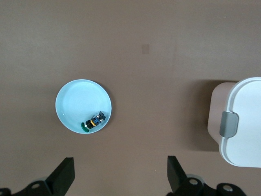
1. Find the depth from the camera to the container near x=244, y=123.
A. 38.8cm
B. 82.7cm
A
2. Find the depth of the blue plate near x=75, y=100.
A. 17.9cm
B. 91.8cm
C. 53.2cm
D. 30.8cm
C
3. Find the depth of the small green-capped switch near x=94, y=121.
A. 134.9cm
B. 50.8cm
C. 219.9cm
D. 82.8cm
B
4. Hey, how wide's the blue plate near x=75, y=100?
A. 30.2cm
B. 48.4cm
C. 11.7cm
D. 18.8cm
D
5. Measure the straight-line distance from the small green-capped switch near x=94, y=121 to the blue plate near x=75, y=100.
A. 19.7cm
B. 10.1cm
B
